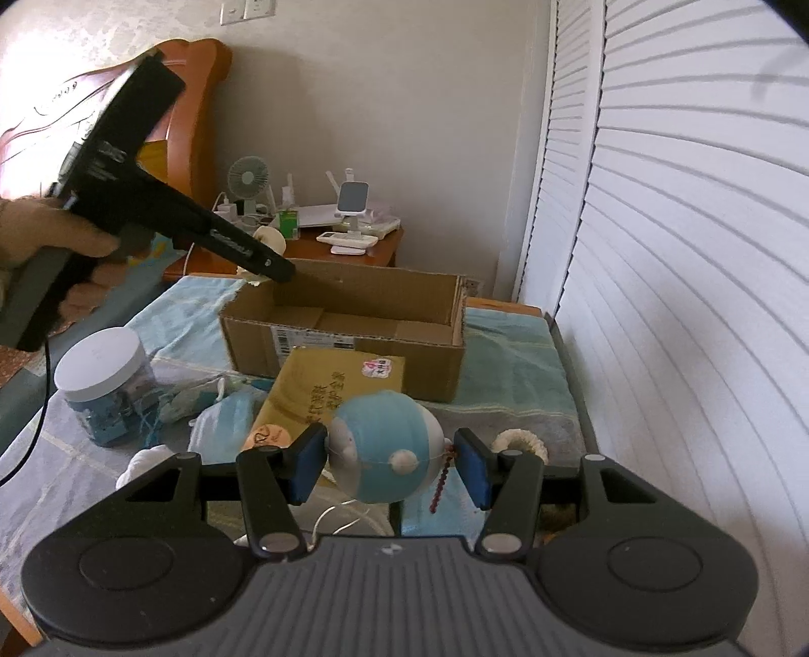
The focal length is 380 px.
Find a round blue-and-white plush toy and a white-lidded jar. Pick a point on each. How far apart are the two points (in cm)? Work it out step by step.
Round blue-and-white plush toy: pixel (386, 441), depth ≈ 11.8 cm
White-lidded jar: pixel (105, 377), depth ≈ 24.3 cm
Offset across the image ≈ 23.2 cm
Depth offset = 24.3 − 11.8 = 12.5 cm
Straight-line distance = √(offset across the image² + depth offset²) = √(23.2² + 12.5²) = 26.4 cm
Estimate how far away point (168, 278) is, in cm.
72.8
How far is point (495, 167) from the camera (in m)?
0.87
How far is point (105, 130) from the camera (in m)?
0.12
